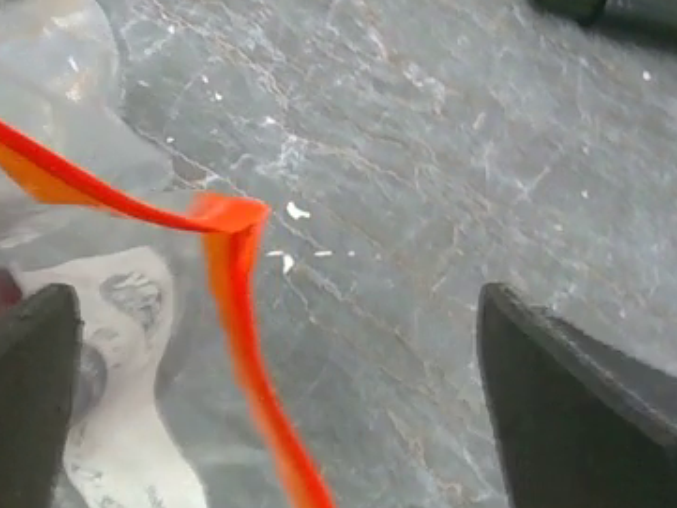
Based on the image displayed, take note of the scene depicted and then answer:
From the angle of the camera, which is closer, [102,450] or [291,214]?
[102,450]

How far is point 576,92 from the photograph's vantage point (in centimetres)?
44.1

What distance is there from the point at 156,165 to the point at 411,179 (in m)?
0.12

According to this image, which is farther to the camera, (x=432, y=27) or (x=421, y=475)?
(x=432, y=27)

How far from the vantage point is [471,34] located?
43.2cm

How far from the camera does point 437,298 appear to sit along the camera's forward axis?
0.37m

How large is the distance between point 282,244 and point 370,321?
0.05 meters

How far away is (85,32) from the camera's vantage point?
35.5 cm

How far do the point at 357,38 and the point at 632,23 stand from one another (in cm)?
15.7

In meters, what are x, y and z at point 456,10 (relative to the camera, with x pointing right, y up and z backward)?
(0.063, 0.132, -0.435)

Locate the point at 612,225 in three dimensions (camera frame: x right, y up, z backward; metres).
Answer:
(0.137, 0.015, -0.417)

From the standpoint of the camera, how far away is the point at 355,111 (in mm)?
391

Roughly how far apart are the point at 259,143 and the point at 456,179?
0.10m

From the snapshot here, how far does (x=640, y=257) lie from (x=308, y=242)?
6.84 inches

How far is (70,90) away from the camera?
1.119 ft

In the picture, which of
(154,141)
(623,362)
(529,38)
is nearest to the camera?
(623,362)

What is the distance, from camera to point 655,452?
82 mm

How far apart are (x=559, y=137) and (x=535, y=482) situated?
1.086 feet

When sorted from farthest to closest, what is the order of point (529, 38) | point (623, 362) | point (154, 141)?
point (529, 38), point (154, 141), point (623, 362)

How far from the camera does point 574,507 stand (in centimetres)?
10.5

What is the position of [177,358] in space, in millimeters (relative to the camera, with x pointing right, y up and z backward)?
(-63, -41, -315)

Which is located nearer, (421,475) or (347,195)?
(421,475)

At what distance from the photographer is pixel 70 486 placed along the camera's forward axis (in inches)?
11.24
